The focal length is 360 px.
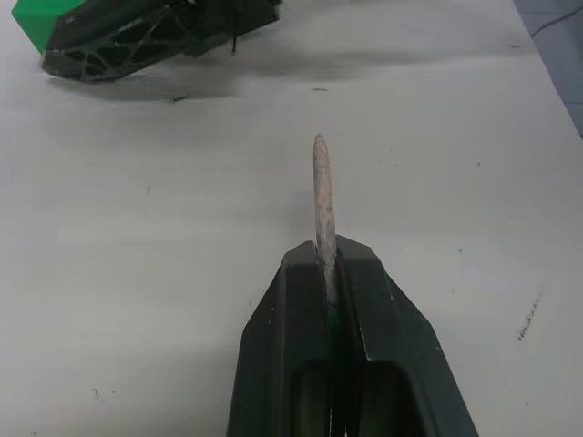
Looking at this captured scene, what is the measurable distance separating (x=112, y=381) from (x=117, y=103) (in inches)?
4.35

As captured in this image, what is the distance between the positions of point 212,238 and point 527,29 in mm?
181

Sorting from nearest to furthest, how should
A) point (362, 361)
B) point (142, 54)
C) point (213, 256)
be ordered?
point (362, 361)
point (213, 256)
point (142, 54)

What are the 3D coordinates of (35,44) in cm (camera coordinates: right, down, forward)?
(-11.0, -7.4, 15.2)

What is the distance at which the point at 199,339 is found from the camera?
103 mm

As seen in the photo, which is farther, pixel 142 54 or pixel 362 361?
pixel 142 54

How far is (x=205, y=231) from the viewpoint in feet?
0.392

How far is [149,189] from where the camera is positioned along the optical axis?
0.129m

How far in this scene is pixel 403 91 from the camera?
152 mm

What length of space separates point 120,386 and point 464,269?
106mm

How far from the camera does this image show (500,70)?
0.518 feet

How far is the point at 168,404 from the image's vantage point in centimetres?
9.5

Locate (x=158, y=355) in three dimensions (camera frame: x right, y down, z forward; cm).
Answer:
(-3.8, 3.9, 10.1)

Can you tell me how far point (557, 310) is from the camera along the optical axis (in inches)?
4.14

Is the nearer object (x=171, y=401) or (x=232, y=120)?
(x=171, y=401)

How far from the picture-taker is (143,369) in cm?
9.9

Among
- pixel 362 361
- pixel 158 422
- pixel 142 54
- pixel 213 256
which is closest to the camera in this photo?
pixel 362 361

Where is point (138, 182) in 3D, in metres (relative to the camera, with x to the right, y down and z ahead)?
(-0.056, -0.013, 0.131)

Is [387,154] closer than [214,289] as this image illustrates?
No

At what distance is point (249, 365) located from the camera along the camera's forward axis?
0.061 m

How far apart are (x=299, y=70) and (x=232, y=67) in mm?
30

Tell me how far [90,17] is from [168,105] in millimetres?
40

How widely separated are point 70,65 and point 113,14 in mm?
35
